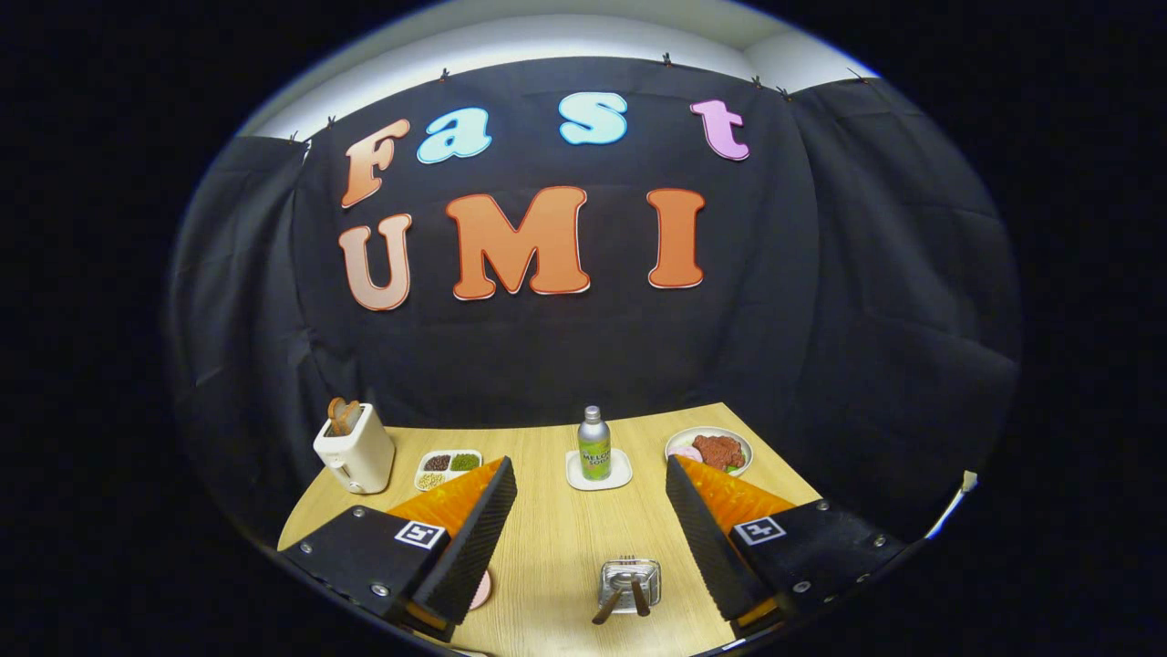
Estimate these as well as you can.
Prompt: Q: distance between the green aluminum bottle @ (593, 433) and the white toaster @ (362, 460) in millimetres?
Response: 487

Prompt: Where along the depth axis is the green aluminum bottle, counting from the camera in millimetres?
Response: 505

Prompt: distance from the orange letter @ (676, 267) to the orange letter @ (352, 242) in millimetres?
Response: 985

